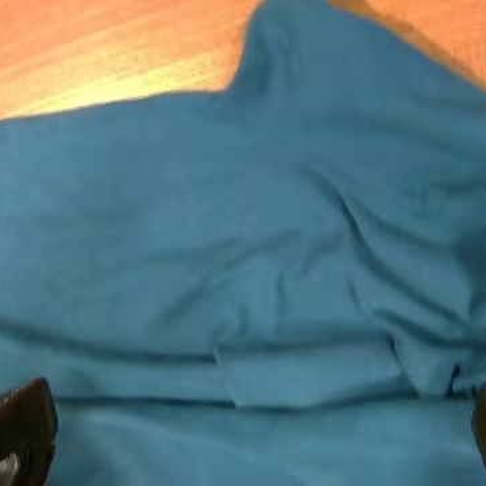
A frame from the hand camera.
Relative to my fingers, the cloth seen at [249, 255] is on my left.
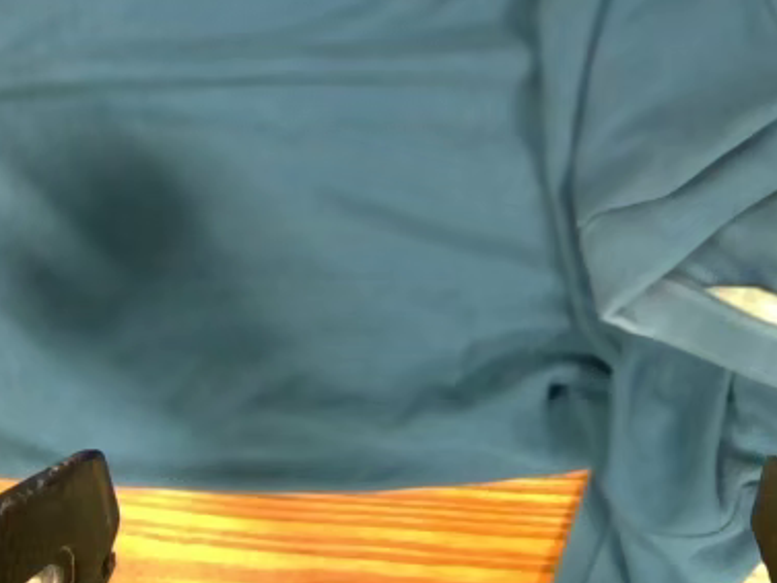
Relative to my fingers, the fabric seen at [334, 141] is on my left.
